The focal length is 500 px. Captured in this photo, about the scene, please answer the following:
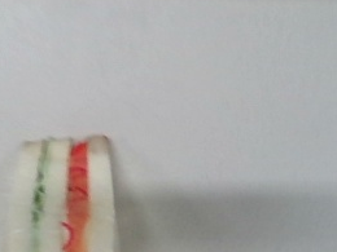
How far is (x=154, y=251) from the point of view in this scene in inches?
11.14

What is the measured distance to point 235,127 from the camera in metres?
0.286

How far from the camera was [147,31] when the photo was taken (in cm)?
27.7

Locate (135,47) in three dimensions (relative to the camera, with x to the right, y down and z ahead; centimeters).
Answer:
(-1.8, -4.1, 27.7)

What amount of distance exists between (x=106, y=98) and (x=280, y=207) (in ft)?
0.382

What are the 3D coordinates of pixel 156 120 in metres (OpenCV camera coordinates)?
(-0.007, -0.002, 0.280)

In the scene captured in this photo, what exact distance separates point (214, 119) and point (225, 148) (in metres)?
0.017

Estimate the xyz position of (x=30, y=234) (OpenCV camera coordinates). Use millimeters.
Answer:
(-65, 51, 229)

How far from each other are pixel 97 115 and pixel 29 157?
1.71 inches

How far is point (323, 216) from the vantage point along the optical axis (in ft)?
0.971

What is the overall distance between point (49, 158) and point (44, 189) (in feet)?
0.068

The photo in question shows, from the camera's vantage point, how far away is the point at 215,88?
28.3cm

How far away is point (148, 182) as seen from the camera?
28.1cm

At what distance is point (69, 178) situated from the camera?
25.4cm

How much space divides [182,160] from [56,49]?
91 millimetres

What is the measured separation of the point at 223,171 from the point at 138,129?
2.11 inches

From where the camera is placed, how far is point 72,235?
0.746ft

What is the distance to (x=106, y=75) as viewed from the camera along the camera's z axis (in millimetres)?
275
